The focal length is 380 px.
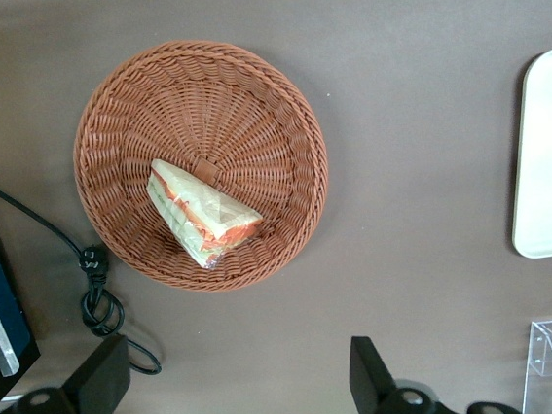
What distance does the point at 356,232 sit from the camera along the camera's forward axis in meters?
0.515

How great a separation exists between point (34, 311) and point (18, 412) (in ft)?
1.798

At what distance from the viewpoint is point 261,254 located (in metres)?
0.484

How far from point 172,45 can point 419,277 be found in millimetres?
435

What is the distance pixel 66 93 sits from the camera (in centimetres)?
45.6

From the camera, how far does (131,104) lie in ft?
1.460

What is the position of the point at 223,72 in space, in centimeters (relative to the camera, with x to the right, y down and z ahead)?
(-5.9, -14.9, 42.4)

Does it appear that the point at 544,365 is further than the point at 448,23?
Yes

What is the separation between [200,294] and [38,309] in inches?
9.61

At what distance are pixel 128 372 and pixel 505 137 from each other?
0.503 meters

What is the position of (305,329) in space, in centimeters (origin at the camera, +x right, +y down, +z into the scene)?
(4.4, 18.6, 56.3)

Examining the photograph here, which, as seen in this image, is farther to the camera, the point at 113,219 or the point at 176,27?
the point at 113,219

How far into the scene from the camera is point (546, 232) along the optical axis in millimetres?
515

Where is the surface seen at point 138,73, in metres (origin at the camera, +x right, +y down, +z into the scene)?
(-0.149, -0.144, 0.410)

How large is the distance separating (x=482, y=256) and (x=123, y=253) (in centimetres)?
48.3

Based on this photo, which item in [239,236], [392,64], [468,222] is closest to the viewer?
[239,236]

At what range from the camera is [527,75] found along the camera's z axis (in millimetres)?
452

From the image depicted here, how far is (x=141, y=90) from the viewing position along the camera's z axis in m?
0.438

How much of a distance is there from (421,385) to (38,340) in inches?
23.84

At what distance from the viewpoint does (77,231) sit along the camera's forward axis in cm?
51.1

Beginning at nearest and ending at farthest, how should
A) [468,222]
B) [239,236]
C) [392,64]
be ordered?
[239,236] < [392,64] < [468,222]

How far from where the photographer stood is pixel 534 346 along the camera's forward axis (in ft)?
1.888

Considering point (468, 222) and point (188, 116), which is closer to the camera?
point (188, 116)
